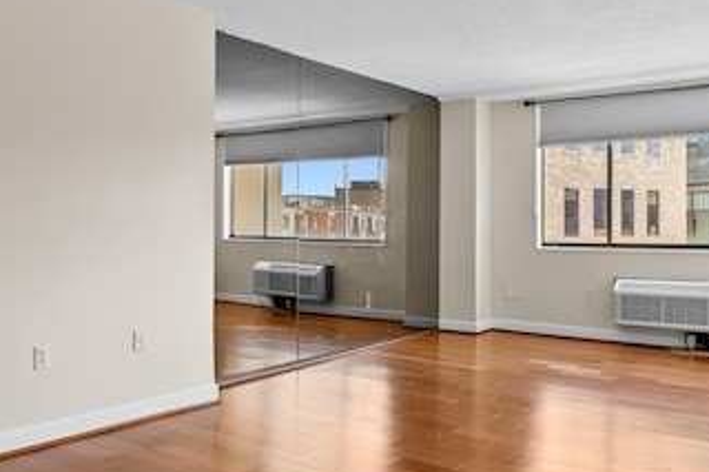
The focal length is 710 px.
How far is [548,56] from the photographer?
563 cm

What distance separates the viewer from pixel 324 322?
6048 mm

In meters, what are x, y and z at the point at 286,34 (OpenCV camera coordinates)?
(-0.48, -1.43, 5.00)

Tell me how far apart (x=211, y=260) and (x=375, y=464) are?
5.99 feet

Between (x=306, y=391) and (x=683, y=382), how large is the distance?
2676 mm

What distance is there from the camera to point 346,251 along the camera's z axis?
6224 millimetres

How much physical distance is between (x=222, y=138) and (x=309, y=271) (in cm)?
139

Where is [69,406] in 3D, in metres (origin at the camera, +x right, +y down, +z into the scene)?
(-1.49, 0.89, 3.70)

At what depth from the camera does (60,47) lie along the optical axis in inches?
143

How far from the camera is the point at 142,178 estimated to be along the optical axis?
4.07 m

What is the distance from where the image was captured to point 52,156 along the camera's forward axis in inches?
142

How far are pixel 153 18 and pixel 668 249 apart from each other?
481cm

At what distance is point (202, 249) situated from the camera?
446 centimetres

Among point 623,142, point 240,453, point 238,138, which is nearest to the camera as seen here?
point 240,453

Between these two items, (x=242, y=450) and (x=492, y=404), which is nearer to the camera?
(x=242, y=450)

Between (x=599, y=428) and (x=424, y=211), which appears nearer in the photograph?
(x=599, y=428)

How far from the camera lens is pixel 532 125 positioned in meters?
7.16

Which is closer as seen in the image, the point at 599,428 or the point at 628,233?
the point at 599,428

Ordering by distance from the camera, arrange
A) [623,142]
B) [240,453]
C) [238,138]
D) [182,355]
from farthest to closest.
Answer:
1. [623,142]
2. [238,138]
3. [182,355]
4. [240,453]

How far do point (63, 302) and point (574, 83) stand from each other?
16.2ft

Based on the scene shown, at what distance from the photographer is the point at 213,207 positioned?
4589 millimetres

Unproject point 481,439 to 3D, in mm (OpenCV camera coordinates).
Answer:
(665, 1066, 3708)

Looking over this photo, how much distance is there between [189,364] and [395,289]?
3.04 m
